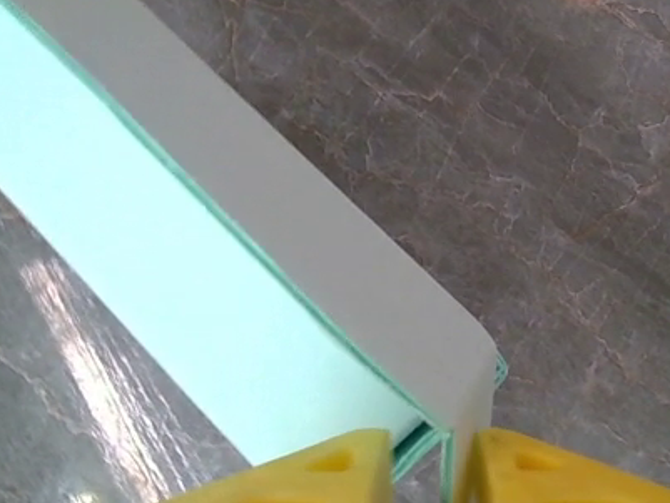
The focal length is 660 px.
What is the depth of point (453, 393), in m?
0.087
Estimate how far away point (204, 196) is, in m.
0.098
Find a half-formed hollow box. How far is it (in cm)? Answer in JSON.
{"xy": [34, 27], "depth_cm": 10.2}
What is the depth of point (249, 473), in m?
0.076
